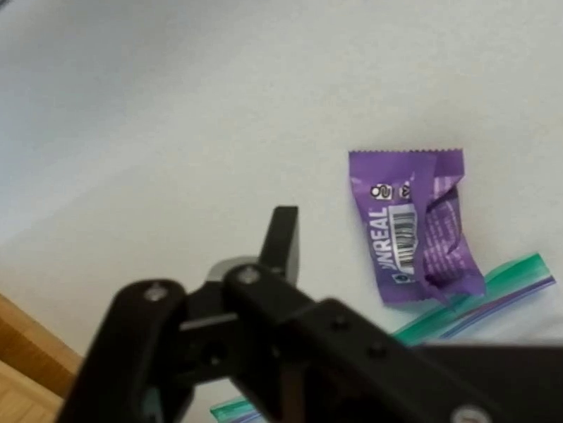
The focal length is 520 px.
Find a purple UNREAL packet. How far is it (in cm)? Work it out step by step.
Pixel: (403, 180)
Endpoints: (365, 232), (459, 216)
Size in the image = √((459 − 365)² + (232 − 216)²) = 95 px
Actual size ≈ 4.0 cm
Depth = focal length × actual size / size in the image = 520 × 4.0 / 95 = 21.9 cm
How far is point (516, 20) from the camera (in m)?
0.196
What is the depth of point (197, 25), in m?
0.213
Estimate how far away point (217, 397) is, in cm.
27.5
